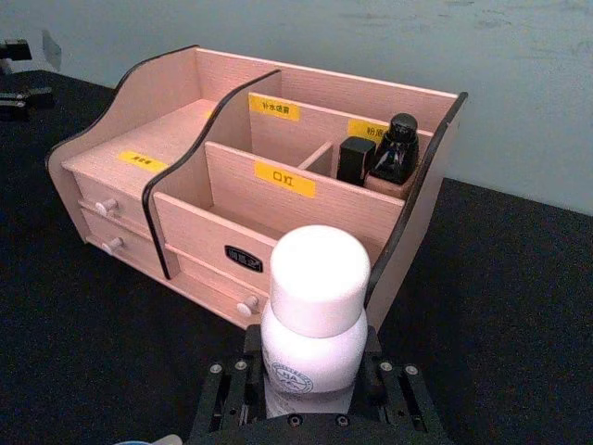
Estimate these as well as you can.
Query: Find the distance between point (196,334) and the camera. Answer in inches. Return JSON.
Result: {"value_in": 10.6}
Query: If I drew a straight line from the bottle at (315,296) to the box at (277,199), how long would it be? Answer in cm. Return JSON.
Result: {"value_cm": 16.7}
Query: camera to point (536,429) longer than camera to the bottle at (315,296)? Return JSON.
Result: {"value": true}
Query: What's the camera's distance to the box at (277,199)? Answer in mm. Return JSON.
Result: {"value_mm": 272}
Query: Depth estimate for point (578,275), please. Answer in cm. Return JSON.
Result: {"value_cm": 31.7}
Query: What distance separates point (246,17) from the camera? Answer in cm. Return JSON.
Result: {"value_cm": 46.5}
